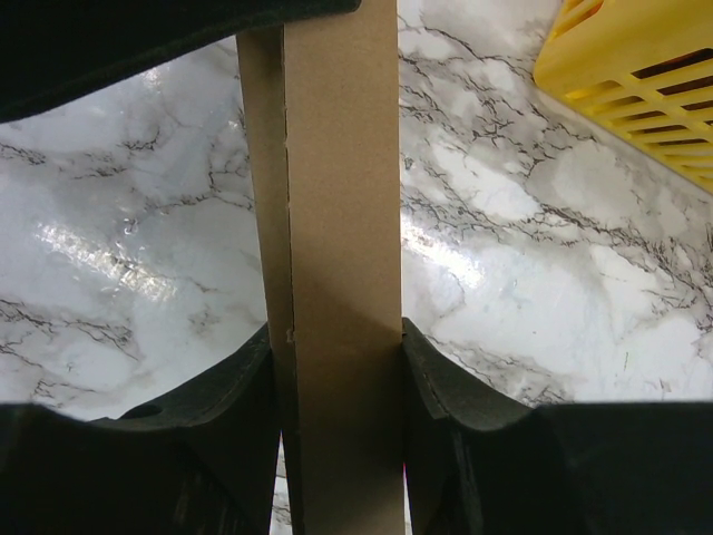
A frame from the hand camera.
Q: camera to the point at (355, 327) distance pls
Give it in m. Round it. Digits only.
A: 0.11
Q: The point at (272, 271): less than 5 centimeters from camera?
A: No.
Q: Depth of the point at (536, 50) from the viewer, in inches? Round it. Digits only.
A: 10
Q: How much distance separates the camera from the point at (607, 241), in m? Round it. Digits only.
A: 0.28
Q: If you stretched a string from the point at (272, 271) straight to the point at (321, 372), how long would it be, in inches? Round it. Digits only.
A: 1
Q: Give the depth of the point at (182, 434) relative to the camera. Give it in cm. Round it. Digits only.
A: 6
